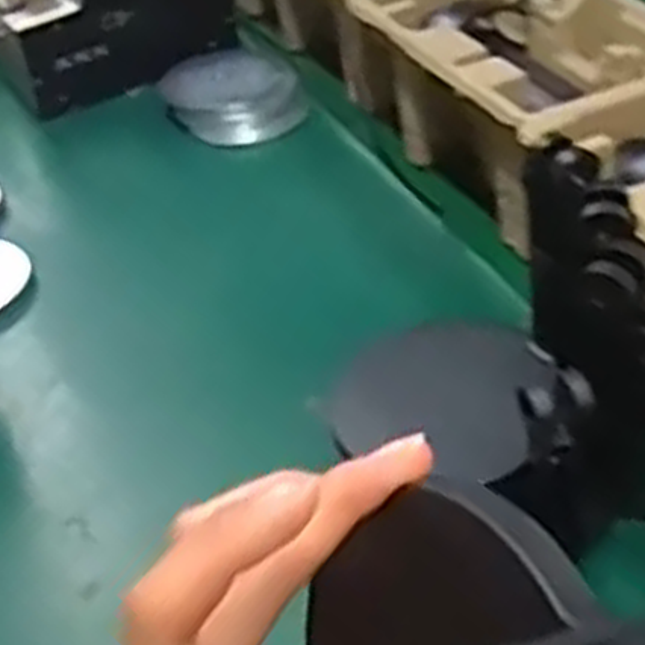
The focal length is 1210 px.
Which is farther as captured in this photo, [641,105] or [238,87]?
[238,87]

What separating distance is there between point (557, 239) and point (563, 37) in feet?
1.14

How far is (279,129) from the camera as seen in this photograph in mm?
887

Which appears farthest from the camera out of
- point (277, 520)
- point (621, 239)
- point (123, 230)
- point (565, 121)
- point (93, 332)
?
point (123, 230)

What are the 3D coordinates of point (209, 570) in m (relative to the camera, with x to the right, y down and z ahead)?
(-0.022, 0.049, 0.241)

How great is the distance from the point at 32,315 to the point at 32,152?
20.1 cm

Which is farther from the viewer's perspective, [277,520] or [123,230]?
[123,230]

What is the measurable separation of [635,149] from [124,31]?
45.5cm

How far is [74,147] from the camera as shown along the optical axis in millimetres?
916

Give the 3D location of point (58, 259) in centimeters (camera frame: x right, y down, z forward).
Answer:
(-17.6, -4.2, 79.9)

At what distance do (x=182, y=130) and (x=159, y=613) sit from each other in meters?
0.69

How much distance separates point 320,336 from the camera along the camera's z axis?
734 millimetres

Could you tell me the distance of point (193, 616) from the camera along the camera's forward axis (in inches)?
9.48

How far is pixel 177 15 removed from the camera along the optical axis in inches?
37.93

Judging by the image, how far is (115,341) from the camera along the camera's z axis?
73.2 centimetres

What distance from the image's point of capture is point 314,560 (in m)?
0.27

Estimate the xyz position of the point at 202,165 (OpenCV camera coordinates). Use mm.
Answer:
(-86, -112, 861)

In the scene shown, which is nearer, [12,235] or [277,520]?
[277,520]

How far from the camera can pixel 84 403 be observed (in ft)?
2.32

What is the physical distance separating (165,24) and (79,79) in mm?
85

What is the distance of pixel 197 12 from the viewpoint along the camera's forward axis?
97.4cm

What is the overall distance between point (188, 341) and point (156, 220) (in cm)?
12.7

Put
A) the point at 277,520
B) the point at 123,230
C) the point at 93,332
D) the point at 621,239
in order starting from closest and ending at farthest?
the point at 277,520 → the point at 621,239 → the point at 93,332 → the point at 123,230
